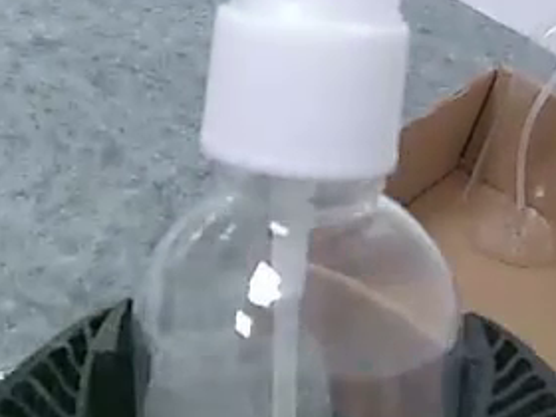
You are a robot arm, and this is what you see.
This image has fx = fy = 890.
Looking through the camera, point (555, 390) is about 10.7 cm away.
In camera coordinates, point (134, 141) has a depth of 43.3 cm.
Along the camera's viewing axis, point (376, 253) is 11.4 cm out.
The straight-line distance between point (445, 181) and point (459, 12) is 21.4 cm.
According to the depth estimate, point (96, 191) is 40.1 cm from the camera.
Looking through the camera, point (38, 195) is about 39.0 cm away.
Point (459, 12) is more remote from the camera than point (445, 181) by 16.8 cm.
